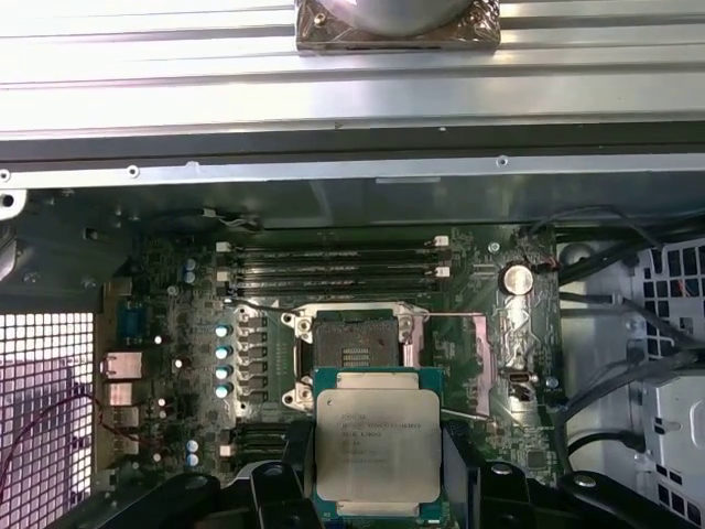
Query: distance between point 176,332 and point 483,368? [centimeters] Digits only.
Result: 21.5
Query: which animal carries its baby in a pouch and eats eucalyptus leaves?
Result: a koala
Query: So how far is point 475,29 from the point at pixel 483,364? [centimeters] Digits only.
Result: 24.7
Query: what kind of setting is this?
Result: it's the inside of an open metal computer case, with a ridged silver metal surface along the top of the view.
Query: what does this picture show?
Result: a black gripper is holding a cpu above an open computer case with a green motherboard and an open cpu socket inside.
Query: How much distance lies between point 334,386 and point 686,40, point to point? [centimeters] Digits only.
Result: 38.2
